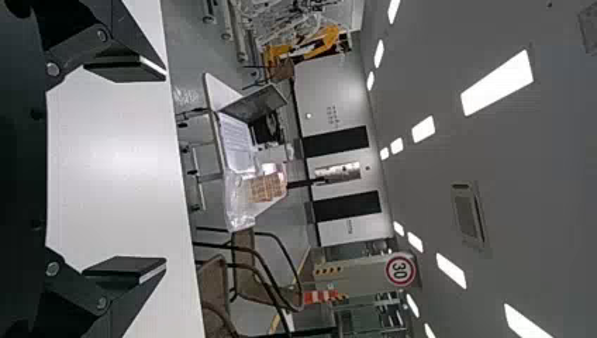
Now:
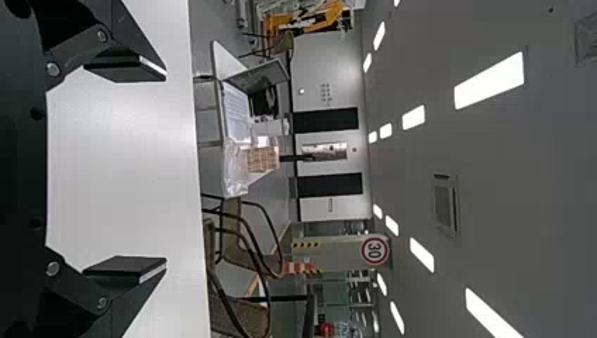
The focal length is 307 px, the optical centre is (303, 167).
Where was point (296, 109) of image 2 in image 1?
[305, 134]
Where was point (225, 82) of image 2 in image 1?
[221, 112]
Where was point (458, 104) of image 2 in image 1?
[467, 111]
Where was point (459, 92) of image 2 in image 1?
[467, 98]
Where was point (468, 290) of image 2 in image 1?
[507, 306]
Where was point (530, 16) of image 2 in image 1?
[528, 13]
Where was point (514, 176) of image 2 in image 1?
[538, 178]
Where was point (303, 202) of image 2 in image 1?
[321, 226]
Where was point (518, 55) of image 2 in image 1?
[523, 53]
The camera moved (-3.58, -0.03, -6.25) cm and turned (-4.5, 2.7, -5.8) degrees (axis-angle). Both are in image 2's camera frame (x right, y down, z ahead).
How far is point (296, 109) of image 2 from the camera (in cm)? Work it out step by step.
Match in image 1: (305, 134)
Lens distortion: small
Without the rotation = (305, 134) rotated by (4.5, -2.7, 5.8) degrees = (295, 109)
Shift in x = 295 − 296 = -1 px, too small to triangulate
Depth by eye ≈ 920.7 cm
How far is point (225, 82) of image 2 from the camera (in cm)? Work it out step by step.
Match in image 1: (221, 112)
Lens distortion: small
Without the rotation = (221, 112) rotated by (4.5, -2.7, 5.8) degrees = (211, 77)
Shift in x = 211 − 225 = -14 px
Pixels from centre = 211 − 303 = -92 px
Depth = (focal length × move right − pixels from centre × move ahead) / shift = (307 × (-3.58) − (-92) × (-6.25)) / (-14) = (-1099.06 − 575) / (-14) = -1674.06 / (-14) = 119.6 cm
